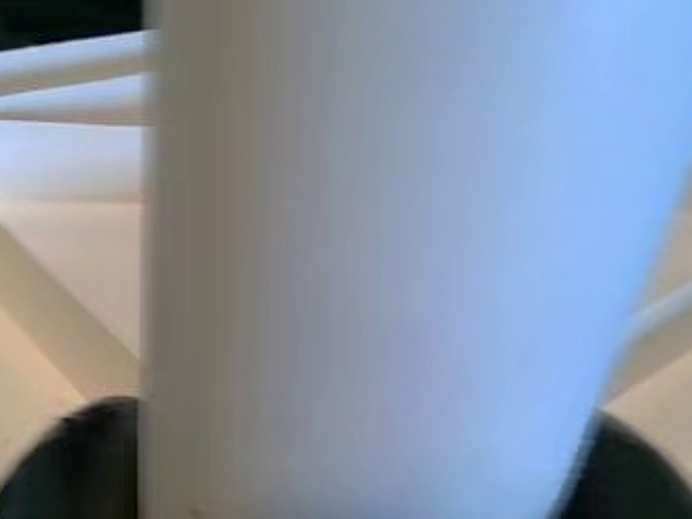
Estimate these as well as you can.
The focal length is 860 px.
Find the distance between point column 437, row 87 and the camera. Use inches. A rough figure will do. about 2 in
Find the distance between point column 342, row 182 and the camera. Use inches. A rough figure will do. about 2 in
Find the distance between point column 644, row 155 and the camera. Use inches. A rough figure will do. about 2 in
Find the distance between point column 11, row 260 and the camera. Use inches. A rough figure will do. about 9 in
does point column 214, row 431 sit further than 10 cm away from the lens nope
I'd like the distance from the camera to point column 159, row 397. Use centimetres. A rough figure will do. about 7 cm
